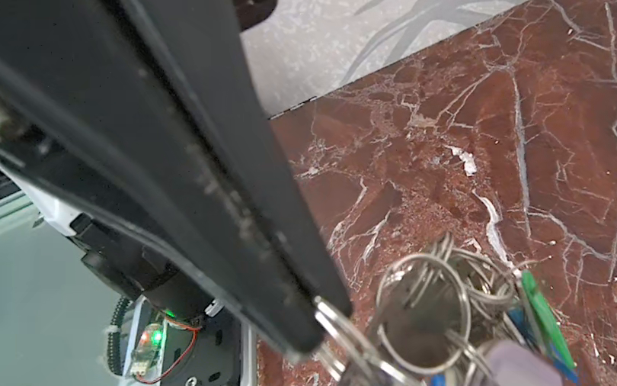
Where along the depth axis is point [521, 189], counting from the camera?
It's about 44.6 centimetres away.

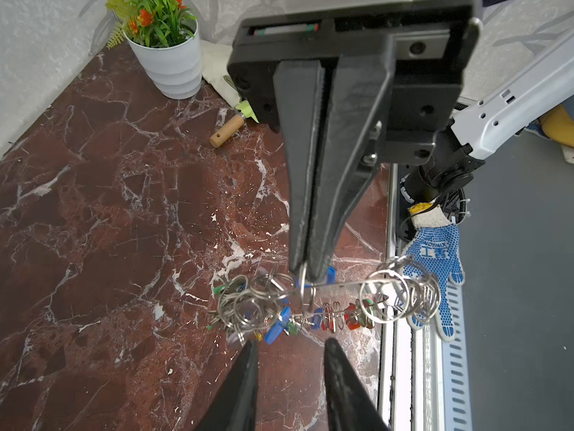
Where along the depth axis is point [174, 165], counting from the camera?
It's about 46.6 centimetres away.

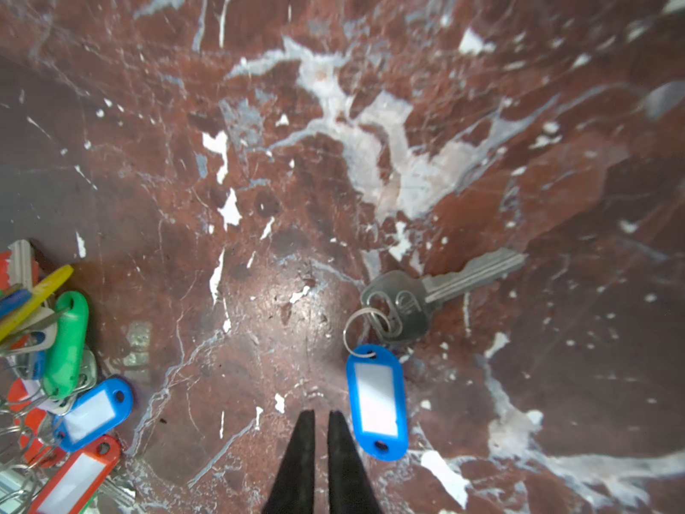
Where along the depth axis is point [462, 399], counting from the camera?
It's about 11.3 centimetres away.

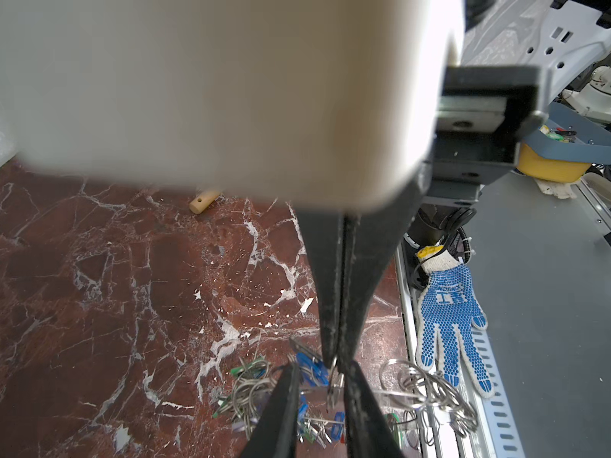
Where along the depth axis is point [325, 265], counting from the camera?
It's about 9.1 centimetres away.

